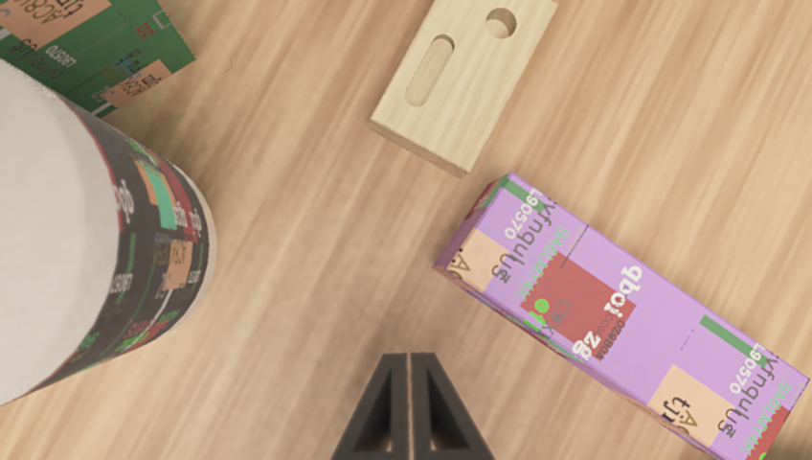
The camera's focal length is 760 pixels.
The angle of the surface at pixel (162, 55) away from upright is 0 degrees.
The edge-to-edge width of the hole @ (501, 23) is 10 millimetres.
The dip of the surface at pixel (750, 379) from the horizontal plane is 0 degrees.
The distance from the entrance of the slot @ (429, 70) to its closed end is 5 millimetres.
